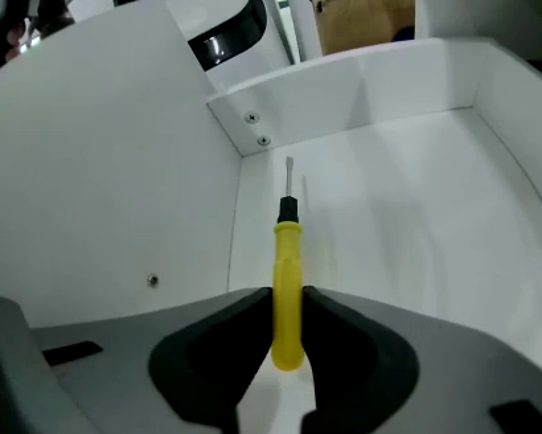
measured depth of the white drawer @ (442, 218)	13.5 cm.
the screwdriver @ (286, 269) depth estimate	12.1 cm.
distance from camera to the spot at pixel (454, 319)	10.7 cm.
depth offset the spot at pixel (280, 39) relative to the spot at pixel (192, 127)	35.8 cm.
